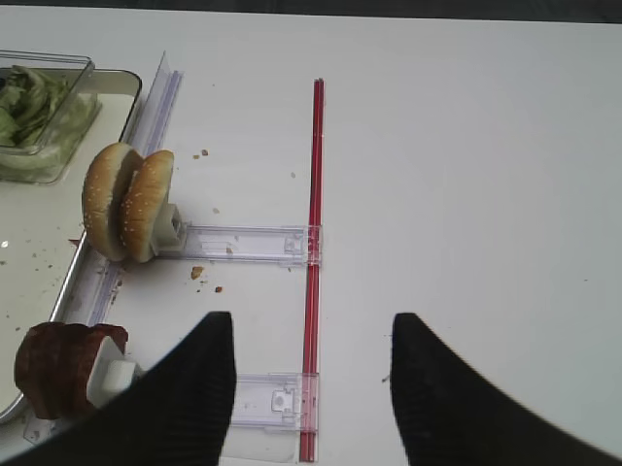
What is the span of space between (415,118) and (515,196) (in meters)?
0.135

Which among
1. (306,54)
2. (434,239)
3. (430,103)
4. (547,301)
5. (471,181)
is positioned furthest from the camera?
(306,54)

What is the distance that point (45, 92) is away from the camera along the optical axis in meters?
0.479

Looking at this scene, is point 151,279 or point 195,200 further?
point 195,200

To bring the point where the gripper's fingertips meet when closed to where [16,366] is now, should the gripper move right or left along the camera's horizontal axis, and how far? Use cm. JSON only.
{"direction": "left", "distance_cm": 17.2}

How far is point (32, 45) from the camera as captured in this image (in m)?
0.579

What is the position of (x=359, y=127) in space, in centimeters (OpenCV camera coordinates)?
(4.8, -9.6, 50.3)

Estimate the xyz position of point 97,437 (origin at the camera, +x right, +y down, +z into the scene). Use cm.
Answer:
(-3.0, 3.1, 6.7)

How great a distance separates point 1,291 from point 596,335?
0.461 m

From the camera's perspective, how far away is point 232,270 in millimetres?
392

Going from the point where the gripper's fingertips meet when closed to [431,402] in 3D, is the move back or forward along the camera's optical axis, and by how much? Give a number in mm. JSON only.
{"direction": "back", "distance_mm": 42}

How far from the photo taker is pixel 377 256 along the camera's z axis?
1.326ft

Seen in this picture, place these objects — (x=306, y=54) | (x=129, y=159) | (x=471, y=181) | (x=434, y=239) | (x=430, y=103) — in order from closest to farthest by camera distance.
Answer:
(x=129, y=159) < (x=434, y=239) < (x=471, y=181) < (x=430, y=103) < (x=306, y=54)

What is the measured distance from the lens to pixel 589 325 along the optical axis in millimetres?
370

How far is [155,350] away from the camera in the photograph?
348mm

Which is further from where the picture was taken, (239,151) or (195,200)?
(239,151)

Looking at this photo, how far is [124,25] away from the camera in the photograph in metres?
0.610

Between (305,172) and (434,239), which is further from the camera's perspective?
(305,172)

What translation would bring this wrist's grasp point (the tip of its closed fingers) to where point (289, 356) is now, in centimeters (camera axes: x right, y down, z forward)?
(-1.8, 6.9, 22.9)

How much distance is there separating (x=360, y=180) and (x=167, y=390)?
0.390 m

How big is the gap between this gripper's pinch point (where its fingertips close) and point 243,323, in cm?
25.4

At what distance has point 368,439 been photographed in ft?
0.253

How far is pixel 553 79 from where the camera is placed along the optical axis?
1.844 ft

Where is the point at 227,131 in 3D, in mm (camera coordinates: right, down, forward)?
(-90, -91, 495)

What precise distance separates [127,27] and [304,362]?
49.1 centimetres

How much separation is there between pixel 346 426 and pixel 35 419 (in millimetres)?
205

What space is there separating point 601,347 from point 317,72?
39.8cm
